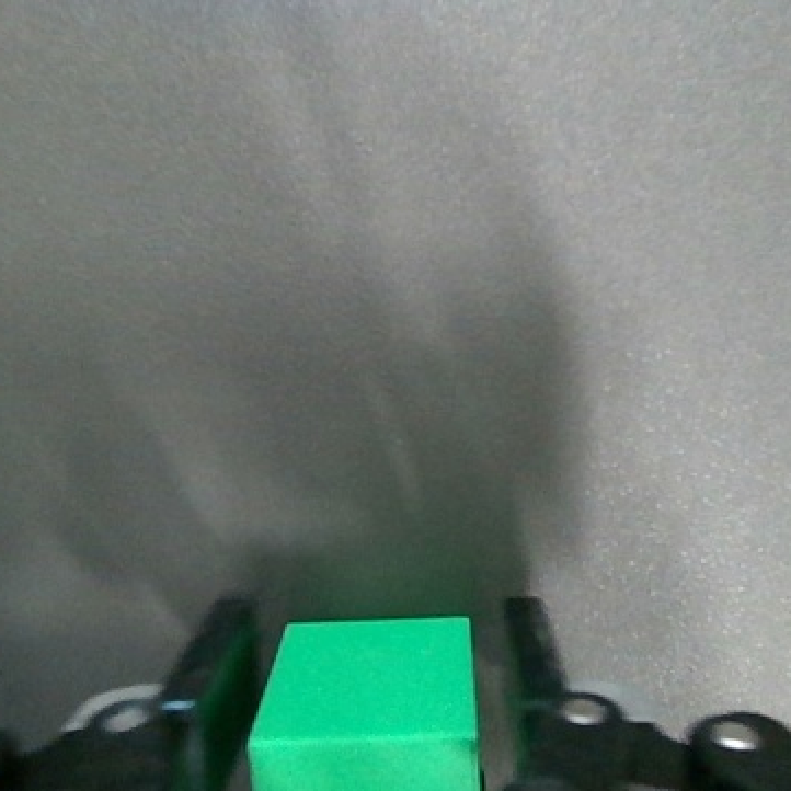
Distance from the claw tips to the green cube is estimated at 0.046 metres.
